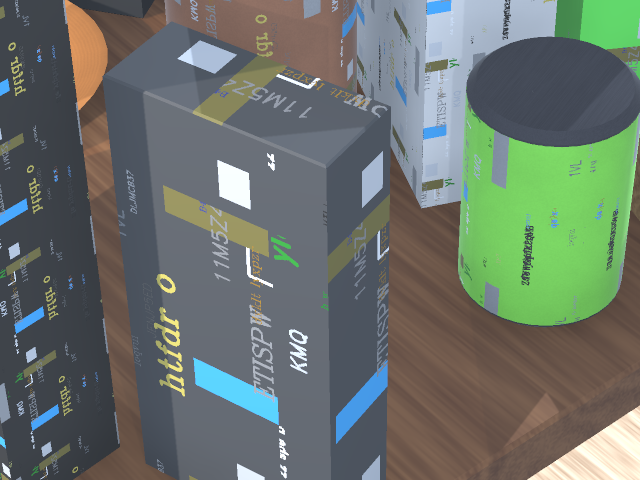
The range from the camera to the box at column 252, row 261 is 66 centimeters.
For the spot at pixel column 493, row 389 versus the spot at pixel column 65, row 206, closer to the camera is the spot at pixel column 65, row 206.
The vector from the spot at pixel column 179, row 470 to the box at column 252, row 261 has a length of 14 centimeters.
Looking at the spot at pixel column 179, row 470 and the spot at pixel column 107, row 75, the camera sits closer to the spot at pixel column 107, row 75.
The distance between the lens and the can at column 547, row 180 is 77 centimeters.
